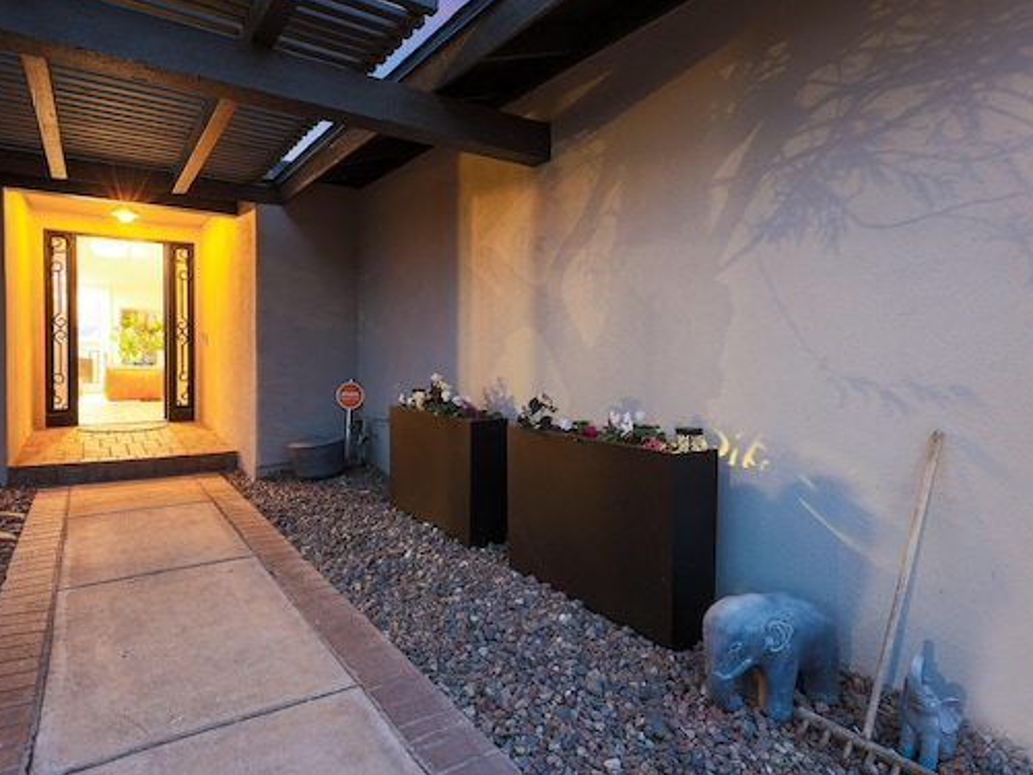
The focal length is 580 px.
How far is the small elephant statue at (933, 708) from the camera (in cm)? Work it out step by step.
Opposite edges: (924, 654), (904, 757)
True size ≈ 33.8 cm
Size in the image = √((924 − 904)² + (757 − 654)²) = 105 px
Depth = focal length × true size ÷ size in the image = 580 × 33.8 ÷ 105 = 186.7 cm
